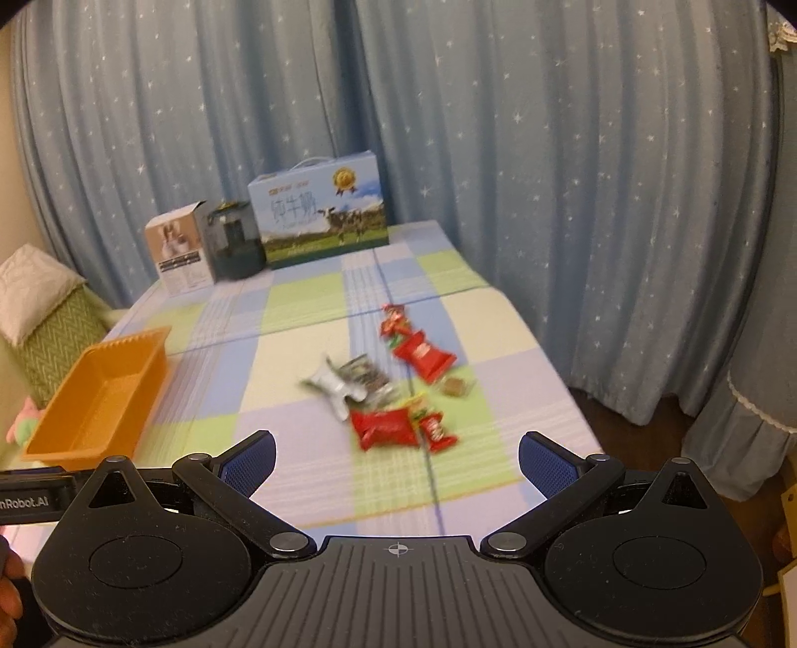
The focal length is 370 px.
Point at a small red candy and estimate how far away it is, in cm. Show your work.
Position in the image: (430, 361)
Edges: (405, 338), (444, 372)
Span in pixels = √((444 − 405)² + (372 − 338)²) = 52 px
Physical span ≈ 6.6 cm
Depth = focal length × physical span ÷ span in pixels = 370 × 6.6 ÷ 52 = 47.0 cm
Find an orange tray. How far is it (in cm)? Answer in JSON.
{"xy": [95, 417], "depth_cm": 45.4}
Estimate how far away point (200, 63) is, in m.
0.735
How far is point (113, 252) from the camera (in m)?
1.166
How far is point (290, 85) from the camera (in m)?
0.714
